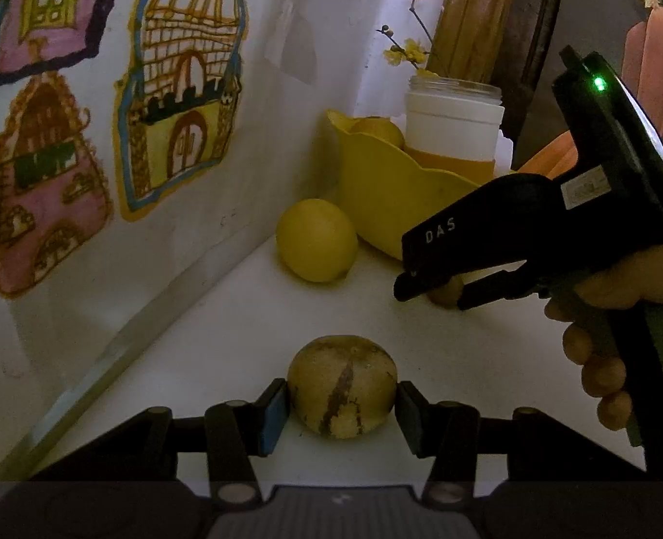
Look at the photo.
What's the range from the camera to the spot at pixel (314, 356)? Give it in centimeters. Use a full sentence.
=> In this image, the depth of the spot at pixel (314, 356) is roughly 14.6 centimeters.
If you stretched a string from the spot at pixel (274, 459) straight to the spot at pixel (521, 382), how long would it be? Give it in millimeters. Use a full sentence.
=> Taking depth into account, the spot at pixel (274, 459) and the spot at pixel (521, 382) are 170 millimeters apart.
